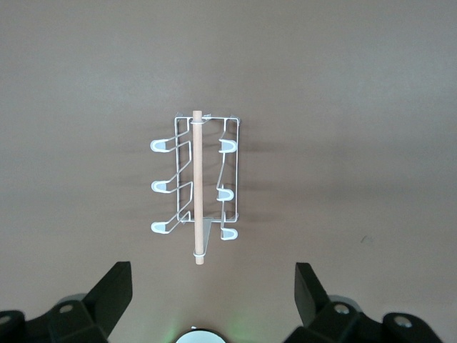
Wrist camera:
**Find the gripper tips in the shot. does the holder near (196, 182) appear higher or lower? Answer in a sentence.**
In the shot, the holder near (196, 182) appears higher than the gripper tips.

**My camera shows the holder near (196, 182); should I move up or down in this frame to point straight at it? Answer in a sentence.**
Per the wrist feed, pointing the jaws at the holder near (196, 182) needs a move up.

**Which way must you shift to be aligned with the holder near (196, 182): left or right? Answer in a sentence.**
In the photo, the holder near (196, 182) is found to the left of the gripper.

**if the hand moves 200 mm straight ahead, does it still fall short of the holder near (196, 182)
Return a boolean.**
true

